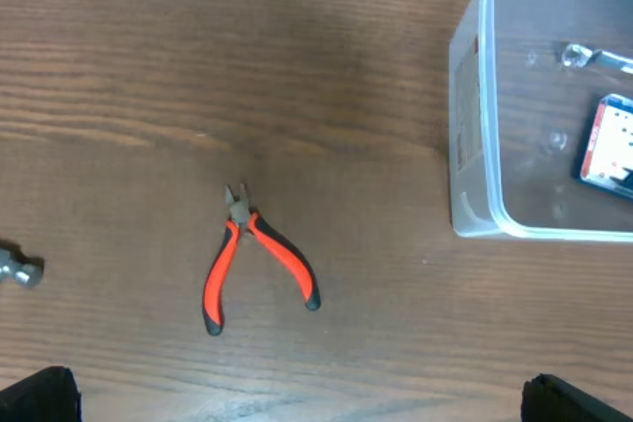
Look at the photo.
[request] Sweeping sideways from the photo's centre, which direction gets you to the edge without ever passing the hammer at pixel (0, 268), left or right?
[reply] Right
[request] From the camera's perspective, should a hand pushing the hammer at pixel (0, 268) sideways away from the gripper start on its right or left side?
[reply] Right
